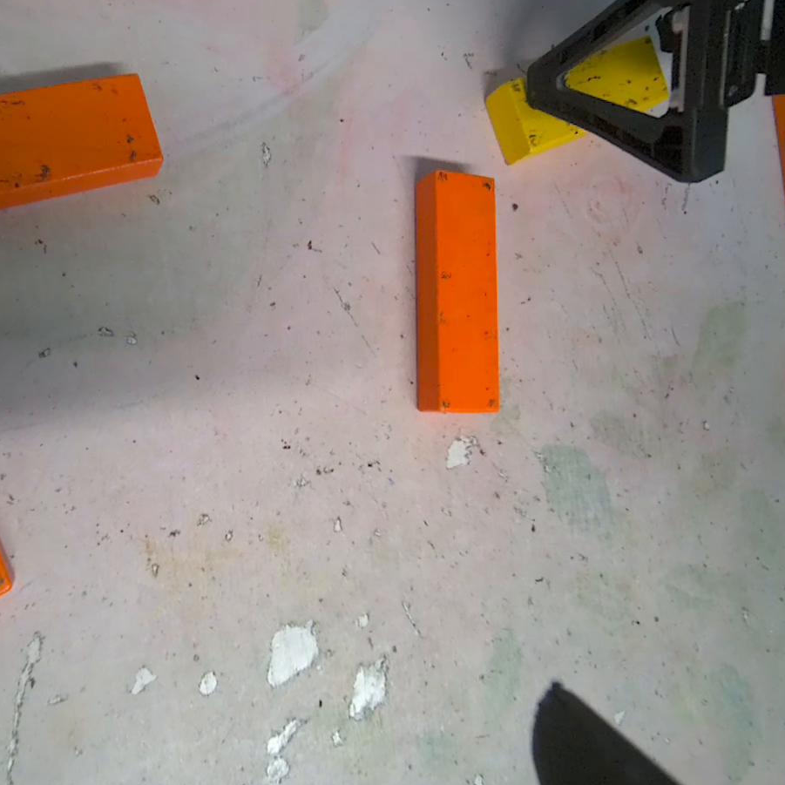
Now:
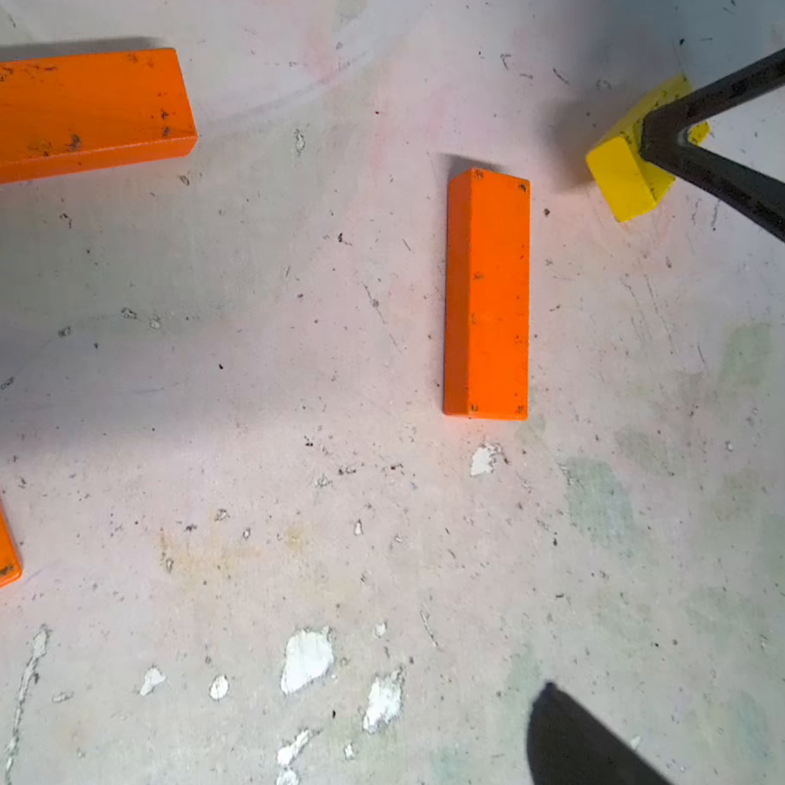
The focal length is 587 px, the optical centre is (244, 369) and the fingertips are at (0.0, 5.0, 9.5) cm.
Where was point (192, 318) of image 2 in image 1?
[167, 332]
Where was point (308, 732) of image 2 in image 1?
[296, 721]
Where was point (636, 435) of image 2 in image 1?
[611, 419]
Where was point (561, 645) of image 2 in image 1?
[542, 627]
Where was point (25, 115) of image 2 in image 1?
out of view
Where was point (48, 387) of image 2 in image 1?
[31, 406]
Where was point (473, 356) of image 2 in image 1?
[443, 353]
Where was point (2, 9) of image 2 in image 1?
out of view
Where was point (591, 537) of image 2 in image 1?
[569, 522]
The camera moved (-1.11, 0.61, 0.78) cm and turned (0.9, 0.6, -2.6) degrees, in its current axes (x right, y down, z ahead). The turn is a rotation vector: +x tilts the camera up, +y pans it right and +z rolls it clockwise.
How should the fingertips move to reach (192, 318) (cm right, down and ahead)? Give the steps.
Match in image 1: (167, 332)
Lens distortion: small
With the camera's turn undone = (167, 332) rotated by (-0.9, -0.6, 2.6) degrees = (162, 338)
Disparity in x = 162 − 192 = -30 px
Pixels from centre = 162 − 244 = -82 px
Depth = (focal length × move right − pixels from centre × move ahead) / disparity = (587 × (-1.11) − (-82) × 0.78) / (-30) = (-651.57 − (-63.96)) / (-30) = -587.61 / (-30) = 19.6 cm
Right of the camera = (x − centre x) × depth / focal length = (192 − 244) × 19.6 / 587 = -1.7 cm
Down from the camera = (y − centre y) × depth / focal length = (318 − 369) × 19.6 / 587 = -1.7 cm
Offset = (right, down, depth) − fingertips = (-1.7, -1.7, 19.6) − (0.0, 5.0, 9.5) = (-1.7, -6.7, 10.1) cm
Would the fingertips close on that exact spot? no
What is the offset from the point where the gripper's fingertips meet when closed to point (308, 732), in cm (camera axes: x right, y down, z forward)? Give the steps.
Match in image 1: (296, 721)
Lens distortion: small
With the camera's turn undone = (296, 721) rotated by (-0.9, -0.6, 2.6) degrees = (274, 735)
Disparity in x = 274 − 308 = -34 px
Pixels from centre = 274 − 244 = 30 px
Depth = (focal length × move right − pixels from centre × move ahead) / disparity = (587 × (-1.11) − 30 × 0.78) / (-34) = (-651.57 − 23.4) / (-34) = -674.97 / (-34) = 19.9 cm
Right of the camera ≈ 2.2 cm
Down from the camera ≈ 11.5 cm
Offset = (right, down, depth) − fingertips = (2.2, 11.5, 19.9) − (0.0, 5.0, 9.5) = (2.2, 6.5, 10.4) cm
Would the fingertips close on that exact spot? no
